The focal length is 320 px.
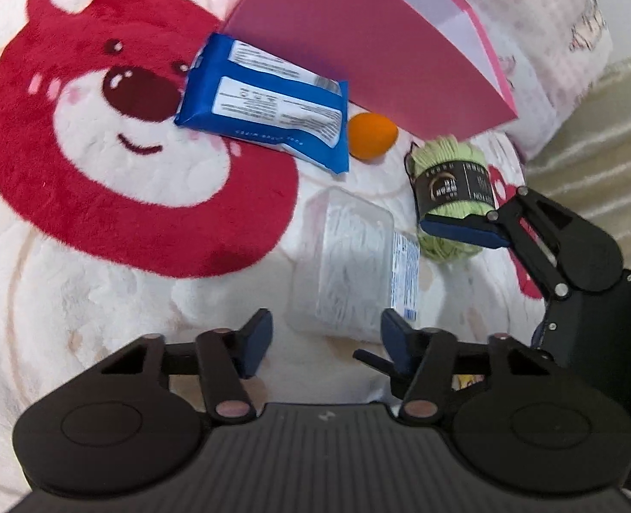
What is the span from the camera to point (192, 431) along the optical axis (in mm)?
54

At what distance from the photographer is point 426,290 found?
0.813 ft

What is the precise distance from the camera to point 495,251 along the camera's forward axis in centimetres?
35.4

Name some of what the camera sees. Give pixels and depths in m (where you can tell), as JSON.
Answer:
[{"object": "blue wipes pack", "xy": [270, 101], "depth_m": 0.175}, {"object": "orange ball", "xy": [371, 136], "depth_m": 0.220}, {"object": "green yarn skein", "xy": [446, 169], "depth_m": 0.238}, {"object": "clear plastic case", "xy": [347, 260]}, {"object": "bear blanket", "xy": [85, 298], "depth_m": 0.109}]

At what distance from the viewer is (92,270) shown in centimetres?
11.4

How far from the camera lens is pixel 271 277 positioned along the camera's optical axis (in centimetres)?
17.3

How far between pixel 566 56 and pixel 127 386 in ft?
2.095

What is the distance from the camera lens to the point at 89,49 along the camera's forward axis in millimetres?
117

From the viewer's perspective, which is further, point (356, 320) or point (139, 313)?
point (356, 320)

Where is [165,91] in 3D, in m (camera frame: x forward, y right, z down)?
(0.150, -0.085, -0.091)

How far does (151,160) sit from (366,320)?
14.4cm

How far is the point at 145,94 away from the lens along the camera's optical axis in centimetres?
14.2

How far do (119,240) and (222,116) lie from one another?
0.084 m

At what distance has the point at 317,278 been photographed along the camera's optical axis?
170 millimetres

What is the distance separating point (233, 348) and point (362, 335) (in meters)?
0.096

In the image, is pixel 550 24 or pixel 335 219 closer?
pixel 335 219

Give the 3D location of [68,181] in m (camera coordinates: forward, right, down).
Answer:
(0.109, -0.110, -0.032)
